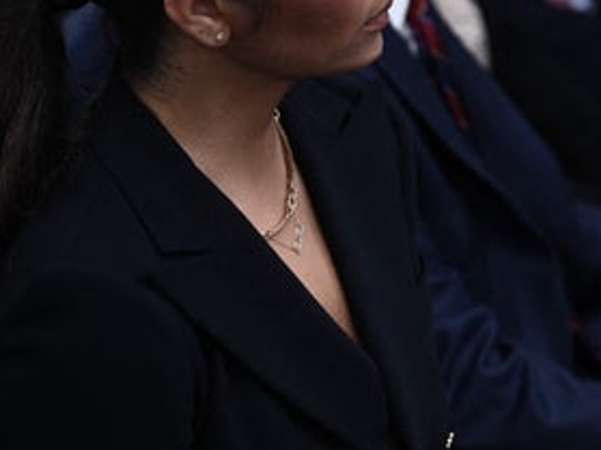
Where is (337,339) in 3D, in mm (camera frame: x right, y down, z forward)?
(31, 96, 1584)

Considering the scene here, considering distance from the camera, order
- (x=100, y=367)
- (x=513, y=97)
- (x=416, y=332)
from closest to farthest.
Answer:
(x=100, y=367)
(x=416, y=332)
(x=513, y=97)

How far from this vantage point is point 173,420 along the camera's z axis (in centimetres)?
143

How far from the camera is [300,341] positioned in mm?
1564

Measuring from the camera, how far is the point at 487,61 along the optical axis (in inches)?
107

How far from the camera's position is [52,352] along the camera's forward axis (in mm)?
1420

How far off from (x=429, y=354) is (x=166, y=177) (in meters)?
0.32

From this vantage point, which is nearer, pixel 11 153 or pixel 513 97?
pixel 11 153

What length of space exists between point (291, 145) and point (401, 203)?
0.43 ft

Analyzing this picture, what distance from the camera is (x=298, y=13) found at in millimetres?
1582

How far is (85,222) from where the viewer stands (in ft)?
4.97

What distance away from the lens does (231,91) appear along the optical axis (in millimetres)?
1629

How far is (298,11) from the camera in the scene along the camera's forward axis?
62.3 inches

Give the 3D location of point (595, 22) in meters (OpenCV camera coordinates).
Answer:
(0.47, -0.32, 3.02)

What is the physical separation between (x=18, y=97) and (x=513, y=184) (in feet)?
2.98

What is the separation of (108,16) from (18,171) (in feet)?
0.62

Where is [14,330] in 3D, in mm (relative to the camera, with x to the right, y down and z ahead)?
(-218, 80, 1433)

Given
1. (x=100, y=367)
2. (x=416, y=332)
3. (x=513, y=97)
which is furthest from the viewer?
(x=513, y=97)

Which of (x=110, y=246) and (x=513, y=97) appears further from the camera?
(x=513, y=97)

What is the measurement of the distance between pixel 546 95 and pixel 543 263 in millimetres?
628

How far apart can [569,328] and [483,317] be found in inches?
9.5

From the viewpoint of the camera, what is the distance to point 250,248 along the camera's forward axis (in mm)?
1558

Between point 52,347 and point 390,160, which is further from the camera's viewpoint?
point 390,160
